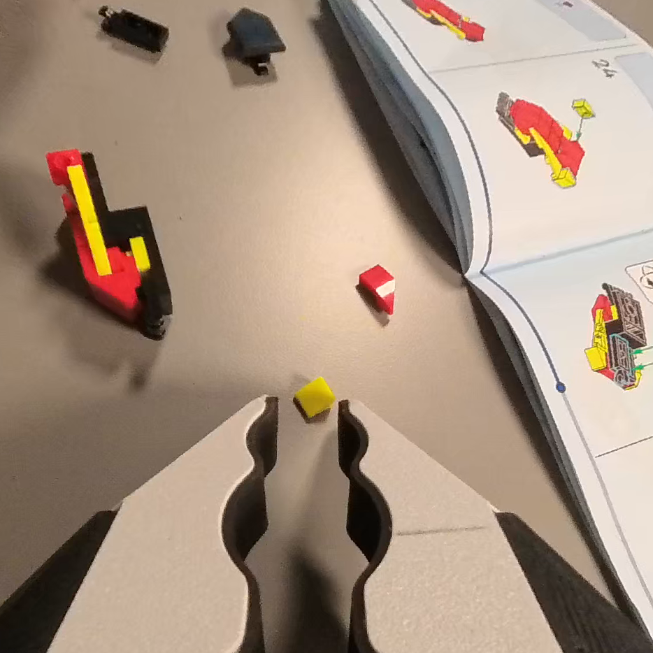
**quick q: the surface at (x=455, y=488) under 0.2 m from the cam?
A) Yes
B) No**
A

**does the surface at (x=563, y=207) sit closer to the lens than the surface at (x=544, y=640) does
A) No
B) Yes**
A

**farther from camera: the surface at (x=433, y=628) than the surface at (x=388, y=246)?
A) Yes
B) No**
B

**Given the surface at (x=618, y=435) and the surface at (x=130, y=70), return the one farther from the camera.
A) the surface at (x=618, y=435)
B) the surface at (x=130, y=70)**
B

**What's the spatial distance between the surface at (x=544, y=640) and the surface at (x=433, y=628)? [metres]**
0.014 m.

